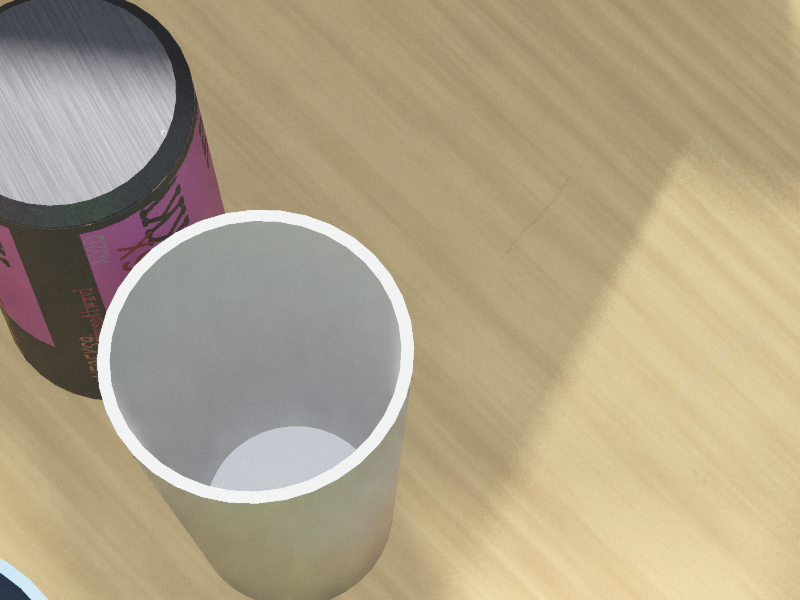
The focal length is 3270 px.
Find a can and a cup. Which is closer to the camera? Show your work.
Can: pixel (89, 170), depth ≈ 79.7 cm
Cup: pixel (265, 396), depth ≈ 87.8 cm
Depths: 79.7 < 87.8
Answer: can
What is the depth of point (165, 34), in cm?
81.4
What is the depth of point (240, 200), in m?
0.927
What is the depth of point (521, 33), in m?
0.944
